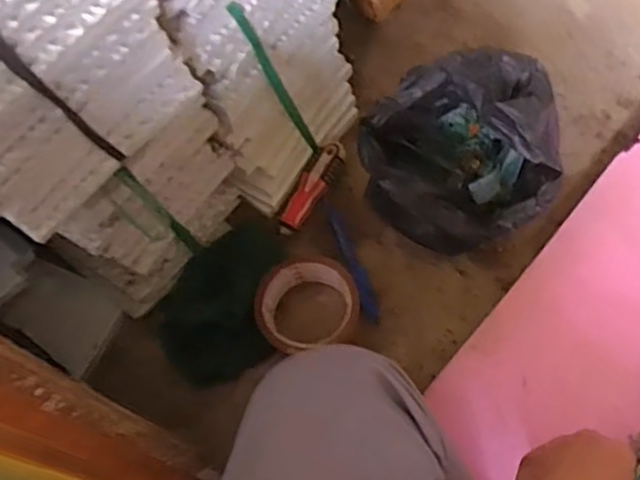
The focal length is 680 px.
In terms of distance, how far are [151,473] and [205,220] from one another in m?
0.255

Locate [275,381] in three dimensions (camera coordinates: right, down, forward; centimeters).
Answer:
(-3.0, 10.8, 51.5)

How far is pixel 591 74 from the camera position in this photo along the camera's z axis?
73.8cm

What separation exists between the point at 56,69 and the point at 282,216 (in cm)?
30.0

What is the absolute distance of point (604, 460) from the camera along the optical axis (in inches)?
18.48

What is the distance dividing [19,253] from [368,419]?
0.330 metres

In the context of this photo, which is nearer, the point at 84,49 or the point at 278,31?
the point at 84,49

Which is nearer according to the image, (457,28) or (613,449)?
(613,449)

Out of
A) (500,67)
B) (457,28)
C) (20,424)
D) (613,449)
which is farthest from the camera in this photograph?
(457,28)

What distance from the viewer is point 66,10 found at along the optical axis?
0.410 meters

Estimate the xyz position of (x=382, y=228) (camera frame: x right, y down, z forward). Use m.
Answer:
(0.069, -0.011, 0.709)

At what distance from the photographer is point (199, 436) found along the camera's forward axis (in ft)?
2.181

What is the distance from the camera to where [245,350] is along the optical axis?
2.197 ft

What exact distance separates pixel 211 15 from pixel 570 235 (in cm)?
38.3

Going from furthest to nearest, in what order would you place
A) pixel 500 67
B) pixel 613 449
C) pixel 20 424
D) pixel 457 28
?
1. pixel 457 28
2. pixel 500 67
3. pixel 613 449
4. pixel 20 424

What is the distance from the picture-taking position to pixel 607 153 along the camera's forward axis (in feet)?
2.289

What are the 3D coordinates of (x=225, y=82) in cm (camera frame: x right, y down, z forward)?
(-6.8, -12.3, 56.8)

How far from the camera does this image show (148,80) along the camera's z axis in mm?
485

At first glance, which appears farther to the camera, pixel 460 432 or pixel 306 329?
pixel 306 329

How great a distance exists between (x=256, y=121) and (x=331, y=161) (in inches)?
3.99

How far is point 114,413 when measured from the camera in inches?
17.64

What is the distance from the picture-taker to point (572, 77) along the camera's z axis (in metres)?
0.741

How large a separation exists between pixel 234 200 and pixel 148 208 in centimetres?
12.8
